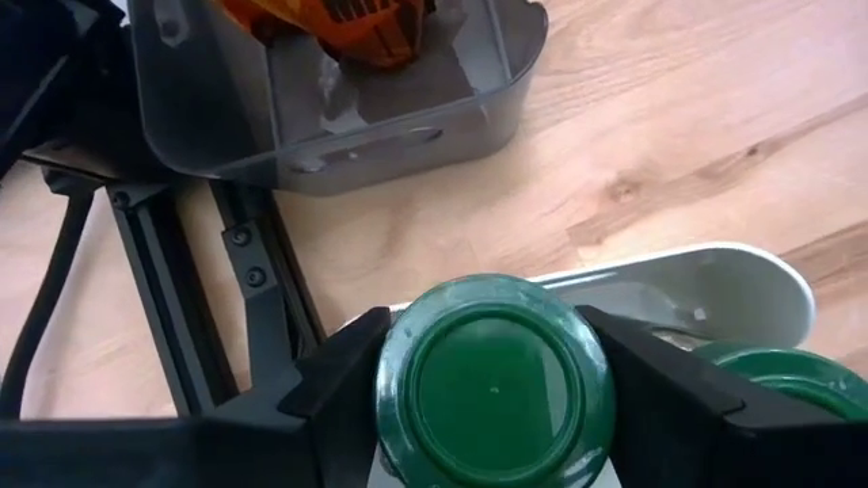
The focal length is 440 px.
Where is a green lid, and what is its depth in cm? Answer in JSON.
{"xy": [393, 393], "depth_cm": 7.8}
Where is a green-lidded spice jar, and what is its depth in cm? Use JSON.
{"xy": [491, 387], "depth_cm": 7.7}
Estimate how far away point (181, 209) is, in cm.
24.1
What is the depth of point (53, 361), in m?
0.249
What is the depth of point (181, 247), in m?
0.232
